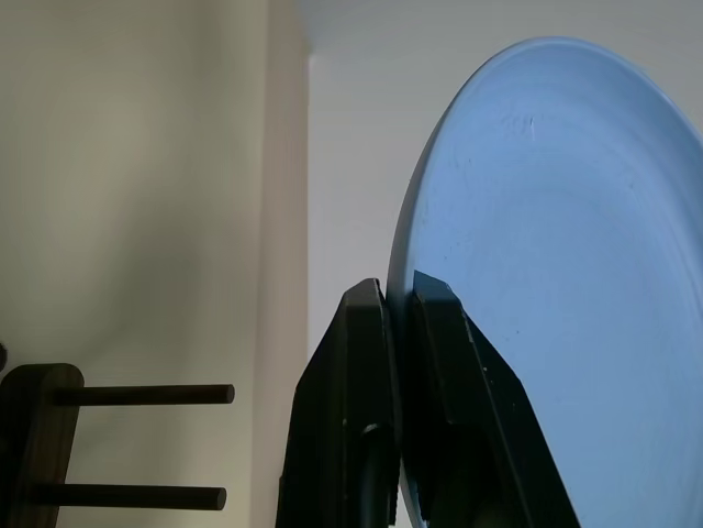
**Please give distance of the blue plate at pixel (548,275) from the spot at (364,295). (Unit: centimeters) No need to be exact.**
8 centimeters.

**depth of the spot at (364,295)
(Unit: centimeters) No need to be exact.**
8 centimeters.

**What distance separates the spot at (696,182) from the spot at (598,158)? (Unit: centimeters) No need to be exact.**
6 centimeters.

**how much further back is the spot at (696,182) compared to the spot at (532,430)
(Unit: centimeters) No need to be exact.**
12 centimeters.

**Find the depth of the blue plate at pixel (548,275). (Unit: centimeters) No need to be exact.**
14 centimeters.

**Work out whether the spot at (598,158) or the spot at (448,110) is the more distant one.**
The spot at (598,158).

**Estimate the true distance between the spot at (524,289) and the spot at (532,430). (Unit: centimeters) No need to be exact.**
8 centimeters.

